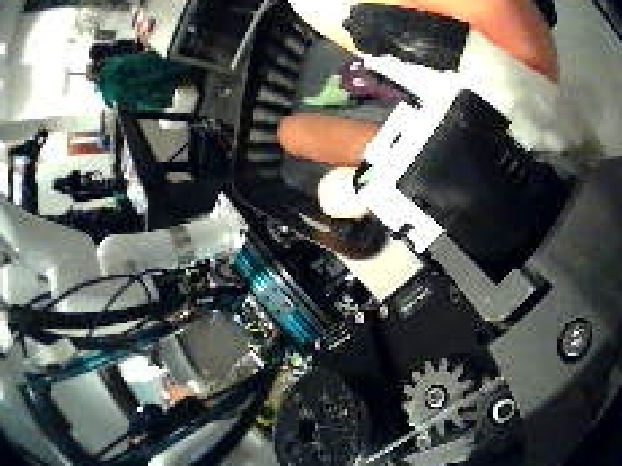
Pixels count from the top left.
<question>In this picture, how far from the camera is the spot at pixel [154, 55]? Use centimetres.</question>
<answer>92.9 centimetres</answer>
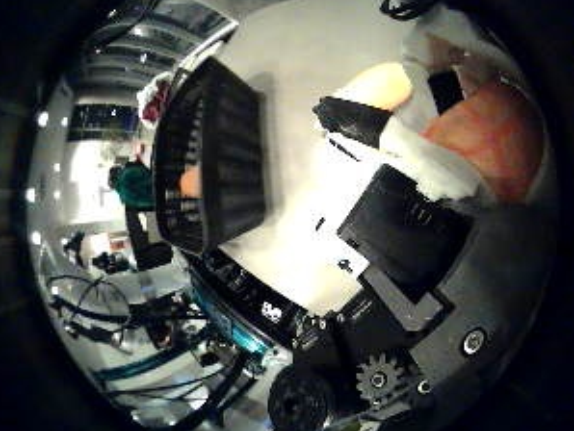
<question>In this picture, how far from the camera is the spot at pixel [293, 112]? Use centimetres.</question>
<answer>23.3 centimetres</answer>
